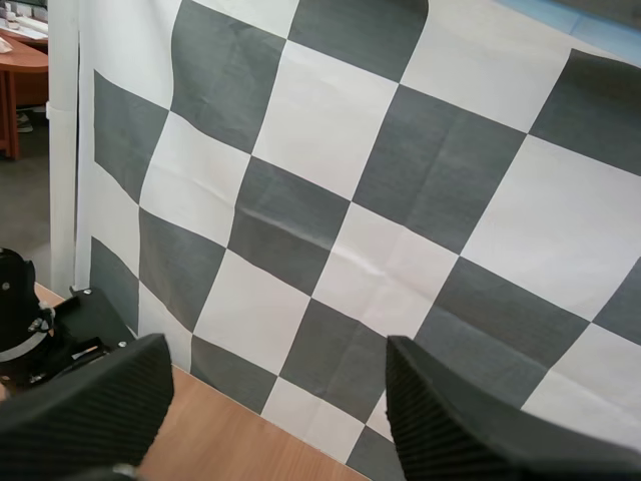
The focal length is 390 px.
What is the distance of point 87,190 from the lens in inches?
27.13

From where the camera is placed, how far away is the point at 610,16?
0.348m

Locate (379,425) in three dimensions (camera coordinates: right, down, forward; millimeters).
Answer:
(84, 272, 580)

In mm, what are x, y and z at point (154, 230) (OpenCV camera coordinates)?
(-272, -21, 628)

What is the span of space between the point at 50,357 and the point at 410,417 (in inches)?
15.90

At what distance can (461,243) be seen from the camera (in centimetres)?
46.4

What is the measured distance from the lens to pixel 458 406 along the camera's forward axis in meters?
0.073

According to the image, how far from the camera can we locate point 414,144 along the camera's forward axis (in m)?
0.433

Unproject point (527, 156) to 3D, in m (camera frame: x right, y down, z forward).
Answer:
(0.216, -0.092, 0.410)

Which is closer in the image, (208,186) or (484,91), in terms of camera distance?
(484,91)

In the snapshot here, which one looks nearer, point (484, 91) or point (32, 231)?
point (484, 91)

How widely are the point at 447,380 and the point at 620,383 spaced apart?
1.591ft

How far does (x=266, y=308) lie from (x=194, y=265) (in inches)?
5.34

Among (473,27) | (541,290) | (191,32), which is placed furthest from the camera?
(191,32)

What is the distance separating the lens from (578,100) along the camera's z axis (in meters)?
0.379

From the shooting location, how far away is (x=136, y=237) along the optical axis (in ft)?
2.142

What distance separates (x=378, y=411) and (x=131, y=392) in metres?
0.540

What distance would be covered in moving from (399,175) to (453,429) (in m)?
0.408

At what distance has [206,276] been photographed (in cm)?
61.5

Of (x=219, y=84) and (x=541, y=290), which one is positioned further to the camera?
(x=219, y=84)

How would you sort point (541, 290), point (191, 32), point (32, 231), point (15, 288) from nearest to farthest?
point (15, 288) < point (541, 290) < point (191, 32) < point (32, 231)

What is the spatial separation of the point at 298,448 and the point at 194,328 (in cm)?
25.4

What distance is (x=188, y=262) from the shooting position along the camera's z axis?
0.619 meters
